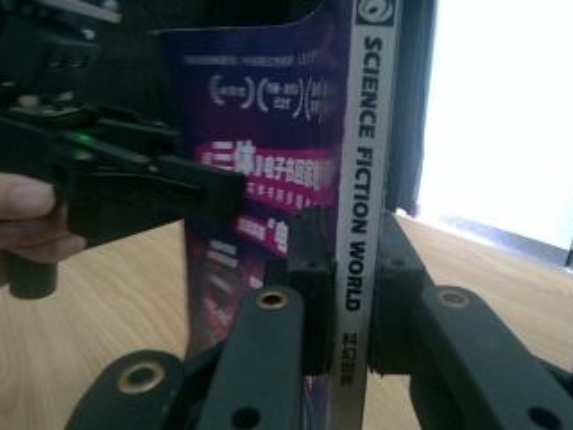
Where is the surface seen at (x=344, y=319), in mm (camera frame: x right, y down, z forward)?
(12, 21, 76)

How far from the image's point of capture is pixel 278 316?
0.07m

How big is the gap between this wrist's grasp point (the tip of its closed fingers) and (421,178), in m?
1.98

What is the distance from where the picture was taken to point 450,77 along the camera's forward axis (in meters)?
1.70

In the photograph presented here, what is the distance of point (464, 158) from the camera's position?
1.75 metres

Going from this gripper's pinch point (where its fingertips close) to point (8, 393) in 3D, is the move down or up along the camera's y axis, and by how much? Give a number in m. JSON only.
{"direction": "down", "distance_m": 0.129}

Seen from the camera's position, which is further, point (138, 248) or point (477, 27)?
point (477, 27)

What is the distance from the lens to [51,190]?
6.63 inches

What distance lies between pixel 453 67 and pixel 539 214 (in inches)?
28.82

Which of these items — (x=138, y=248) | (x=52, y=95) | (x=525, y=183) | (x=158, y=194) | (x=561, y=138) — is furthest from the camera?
(x=525, y=183)

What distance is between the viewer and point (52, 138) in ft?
0.53

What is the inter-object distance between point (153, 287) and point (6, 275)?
210 millimetres

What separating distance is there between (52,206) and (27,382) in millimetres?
217

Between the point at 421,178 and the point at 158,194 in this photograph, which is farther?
the point at 421,178

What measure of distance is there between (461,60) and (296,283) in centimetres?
187.3

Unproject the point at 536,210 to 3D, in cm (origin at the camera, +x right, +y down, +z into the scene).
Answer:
(104.8, -1.9, 157.3)

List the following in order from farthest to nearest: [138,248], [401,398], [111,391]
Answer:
[138,248]
[401,398]
[111,391]

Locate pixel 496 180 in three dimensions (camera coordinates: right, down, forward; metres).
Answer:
(0.927, -0.153, 1.662)

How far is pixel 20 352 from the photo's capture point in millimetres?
347

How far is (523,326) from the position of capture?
1.148 feet

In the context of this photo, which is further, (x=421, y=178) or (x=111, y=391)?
(x=421, y=178)

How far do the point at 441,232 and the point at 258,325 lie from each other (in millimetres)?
519

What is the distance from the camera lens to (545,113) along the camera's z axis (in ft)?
4.77

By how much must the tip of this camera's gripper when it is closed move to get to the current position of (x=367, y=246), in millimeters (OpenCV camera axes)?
(1, -3, -40)

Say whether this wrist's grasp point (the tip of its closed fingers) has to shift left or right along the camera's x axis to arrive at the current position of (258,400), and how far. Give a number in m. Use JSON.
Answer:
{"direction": "left", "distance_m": 0.018}

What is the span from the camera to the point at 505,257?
1.521 ft

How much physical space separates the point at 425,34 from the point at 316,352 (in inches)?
77.00
